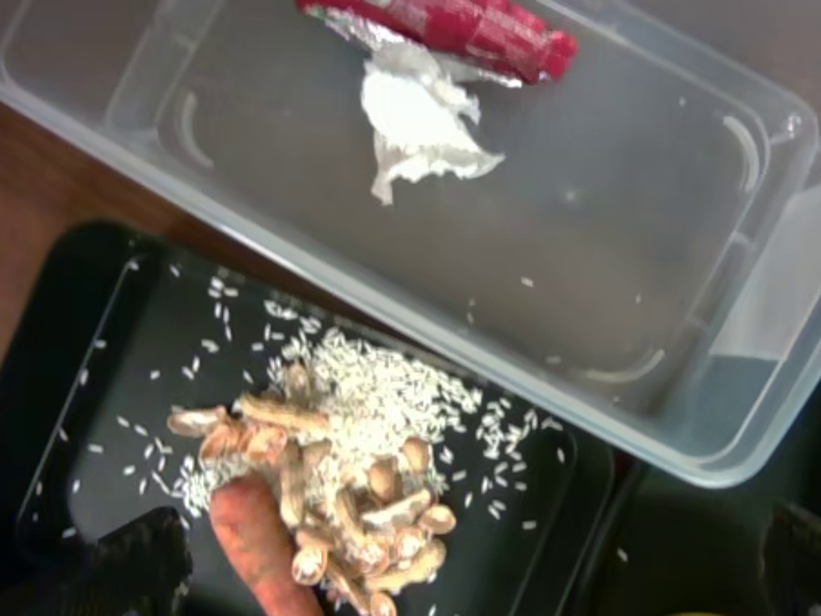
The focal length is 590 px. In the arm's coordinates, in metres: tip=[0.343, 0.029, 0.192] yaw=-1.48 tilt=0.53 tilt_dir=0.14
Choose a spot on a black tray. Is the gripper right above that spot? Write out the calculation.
Black tray: pixel (120, 318)
Where the gripper would land: (488, 425)
Error right in the picture ≈ -0.189 m
Error up in the picture ≈ 0.051 m
Picture right, in the arm's axes = (cos(yaw), sin(yaw)) = (cos(-1.48), sin(-1.48)) = (0.091, -0.996)
Picture up, in the arm's axes = (-sin(yaw), cos(yaw)) = (0.996, 0.091)
Move = error right × picture right + error up × picture up = -0.189 × (0.091, -0.996) + 0.051 × (0.996, 0.091) = (0.034, 0.193) m
Target = tip + move = (0.343, 0.029) + (0.034, 0.193) = (0.377, 0.222) m
Distance to move = √(0.034² + 0.193²) = 0.196 m
Lined up (within 0.02 m)? 0.196 ≥ 0.02, so no
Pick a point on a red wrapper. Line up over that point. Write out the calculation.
Red wrapper: pixel (484, 29)
Where the gripper would land: (488, 425)
Error right in the picture ≈ -0.003 m
Error up in the picture ≈ 0.196 m
Picture right, in the arm's axes = (cos(yaw), sin(yaw)) = (cos(-1.48), sin(-1.48)) = (0.091, -0.996)
Picture up, in the arm's axes = (-sin(yaw), cos(yaw)) = (0.996, 0.091)
Move = error right × picture right + error up × picture up = -0.003 × (0.091, -0.996) + 0.196 × (0.996, 0.091) = (0.195, 0.021) m
Target = tip + move = (0.343, 0.029) + (0.195, 0.021) = (0.538, 0.050) m
Distance to move = √(0.195² + 0.021²) = 0.196 m
Already lined up (within 0.02 m)? 0.196 ≥ 0.02, so no
